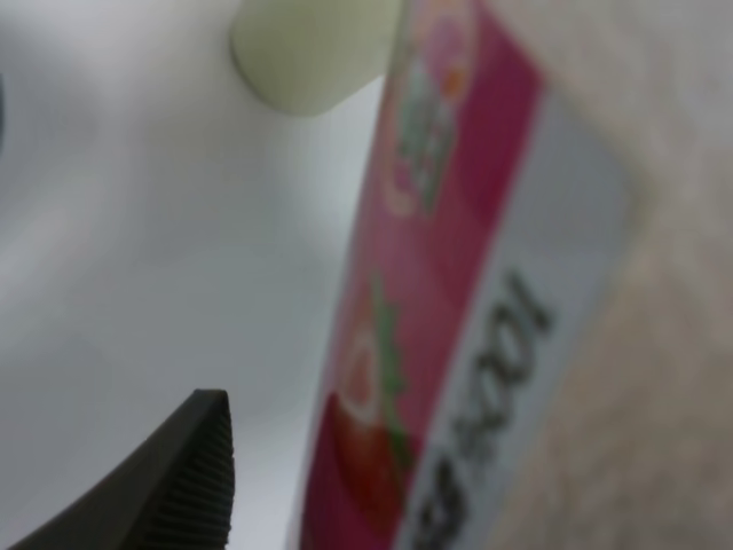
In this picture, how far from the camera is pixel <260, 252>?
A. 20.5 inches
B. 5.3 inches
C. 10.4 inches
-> C
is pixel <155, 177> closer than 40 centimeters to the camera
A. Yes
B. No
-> A
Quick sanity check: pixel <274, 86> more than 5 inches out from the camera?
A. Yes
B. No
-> A
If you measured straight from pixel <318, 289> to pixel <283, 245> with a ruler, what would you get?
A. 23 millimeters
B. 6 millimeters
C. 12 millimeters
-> A
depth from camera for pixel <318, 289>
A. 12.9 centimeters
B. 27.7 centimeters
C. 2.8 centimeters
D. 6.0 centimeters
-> B
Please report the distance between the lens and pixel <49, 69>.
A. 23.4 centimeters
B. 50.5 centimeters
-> A
